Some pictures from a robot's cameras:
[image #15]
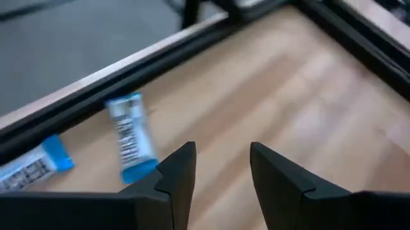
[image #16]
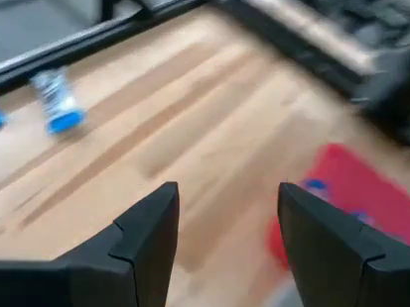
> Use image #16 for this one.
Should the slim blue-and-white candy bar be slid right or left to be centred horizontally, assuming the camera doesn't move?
right
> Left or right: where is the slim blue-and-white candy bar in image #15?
left
